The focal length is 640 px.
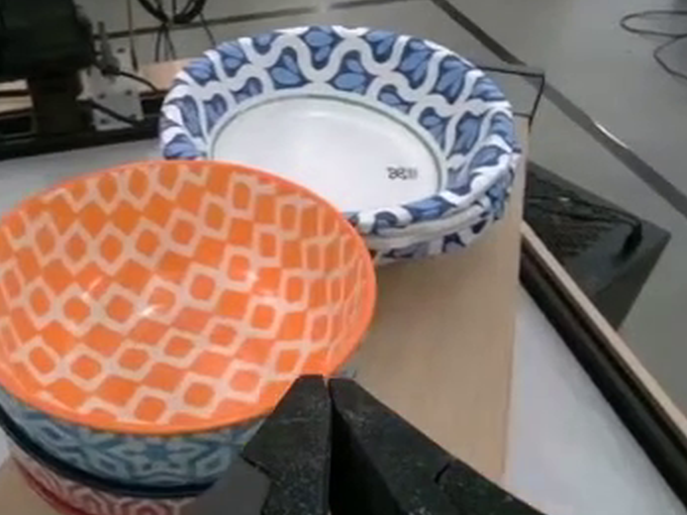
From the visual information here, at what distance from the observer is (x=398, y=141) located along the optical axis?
0.400 metres

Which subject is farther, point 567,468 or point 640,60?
point 640,60

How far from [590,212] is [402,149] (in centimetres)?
83.3

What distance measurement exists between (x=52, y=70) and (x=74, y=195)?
0.490 m

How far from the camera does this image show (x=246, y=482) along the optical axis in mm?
67

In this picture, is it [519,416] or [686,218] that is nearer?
[519,416]

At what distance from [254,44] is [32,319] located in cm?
25.1

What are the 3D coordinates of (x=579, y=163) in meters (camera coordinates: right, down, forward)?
(0.837, -0.335, 2.456)

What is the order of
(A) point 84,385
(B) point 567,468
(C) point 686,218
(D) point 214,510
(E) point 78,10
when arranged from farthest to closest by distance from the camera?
(C) point 686,218 > (E) point 78,10 > (B) point 567,468 > (A) point 84,385 > (D) point 214,510

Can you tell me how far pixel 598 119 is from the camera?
271.1 centimetres

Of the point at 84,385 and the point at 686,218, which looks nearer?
the point at 84,385

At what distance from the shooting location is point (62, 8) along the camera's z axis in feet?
1.917

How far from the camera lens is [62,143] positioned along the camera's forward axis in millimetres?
667

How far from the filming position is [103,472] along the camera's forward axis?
5.85 inches

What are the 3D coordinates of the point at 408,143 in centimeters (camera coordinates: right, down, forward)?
(3.8, -6.8, 39.8)

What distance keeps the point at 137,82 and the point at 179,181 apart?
1.932ft

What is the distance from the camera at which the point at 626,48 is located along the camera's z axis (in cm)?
319.1

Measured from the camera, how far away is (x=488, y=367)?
0.303 meters

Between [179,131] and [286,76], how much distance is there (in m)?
0.111

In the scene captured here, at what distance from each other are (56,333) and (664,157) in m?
2.669

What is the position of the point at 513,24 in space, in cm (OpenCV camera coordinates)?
(81.5, -113.1, 332.3)

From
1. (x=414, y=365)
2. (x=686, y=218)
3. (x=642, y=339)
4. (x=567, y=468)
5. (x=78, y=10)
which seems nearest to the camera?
(x=414, y=365)

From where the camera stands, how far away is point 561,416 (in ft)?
1.571
